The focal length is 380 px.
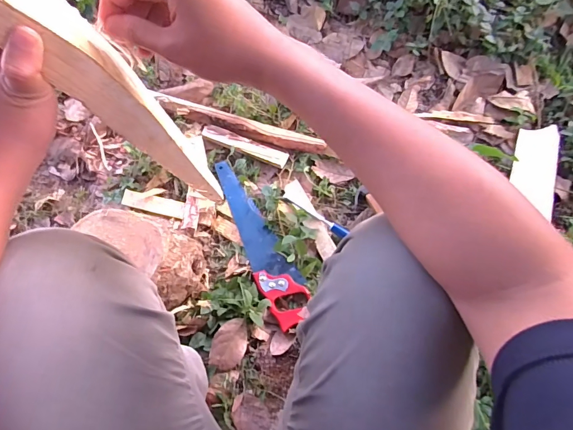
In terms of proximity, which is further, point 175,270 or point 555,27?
point 555,27

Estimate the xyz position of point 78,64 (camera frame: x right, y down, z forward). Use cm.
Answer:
(-15.9, -11.5, 28.8)

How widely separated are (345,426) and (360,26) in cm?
101.3

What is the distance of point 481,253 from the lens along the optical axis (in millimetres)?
237

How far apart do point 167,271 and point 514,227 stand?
0.575 m

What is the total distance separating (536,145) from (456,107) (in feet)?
0.675

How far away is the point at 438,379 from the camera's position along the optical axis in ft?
0.868

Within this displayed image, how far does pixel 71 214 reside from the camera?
871mm

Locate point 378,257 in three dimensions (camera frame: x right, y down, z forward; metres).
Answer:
(0.069, 0.032, 0.283)

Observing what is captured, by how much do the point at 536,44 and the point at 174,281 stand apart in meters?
1.059

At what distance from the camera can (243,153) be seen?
2.993ft

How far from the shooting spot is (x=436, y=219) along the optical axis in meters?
0.248

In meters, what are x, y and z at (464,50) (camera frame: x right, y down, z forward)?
(0.476, -0.441, 1.011)

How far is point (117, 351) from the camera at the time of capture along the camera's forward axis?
0.331 metres

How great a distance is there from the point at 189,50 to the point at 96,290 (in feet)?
0.700

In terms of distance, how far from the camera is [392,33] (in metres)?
0.990

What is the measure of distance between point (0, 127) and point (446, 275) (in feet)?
1.133

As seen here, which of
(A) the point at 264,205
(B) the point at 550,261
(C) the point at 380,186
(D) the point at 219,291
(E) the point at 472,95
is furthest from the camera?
(E) the point at 472,95

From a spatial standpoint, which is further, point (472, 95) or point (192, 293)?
point (472, 95)

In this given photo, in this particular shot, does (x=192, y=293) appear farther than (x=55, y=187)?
No

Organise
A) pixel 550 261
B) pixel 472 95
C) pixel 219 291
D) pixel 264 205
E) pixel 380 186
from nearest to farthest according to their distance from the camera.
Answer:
pixel 550 261 < pixel 380 186 < pixel 219 291 < pixel 264 205 < pixel 472 95

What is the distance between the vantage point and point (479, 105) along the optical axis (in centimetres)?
96.4

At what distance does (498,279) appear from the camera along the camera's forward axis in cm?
23.4
